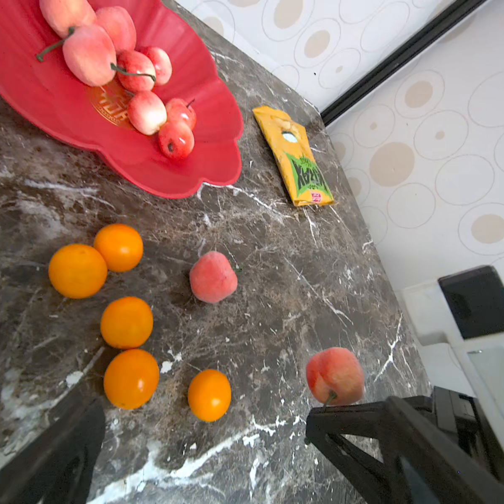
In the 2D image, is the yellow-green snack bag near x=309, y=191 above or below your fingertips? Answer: Above
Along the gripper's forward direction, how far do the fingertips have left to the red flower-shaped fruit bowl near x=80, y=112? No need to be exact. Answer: Approximately 21 cm
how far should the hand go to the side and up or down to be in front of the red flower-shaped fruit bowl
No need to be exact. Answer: Left: 14 cm / up: 8 cm
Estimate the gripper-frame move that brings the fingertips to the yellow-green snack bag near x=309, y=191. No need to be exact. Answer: Right: 12 cm / down: 5 cm / forward: 42 cm
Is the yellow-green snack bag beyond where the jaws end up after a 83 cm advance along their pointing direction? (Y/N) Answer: N
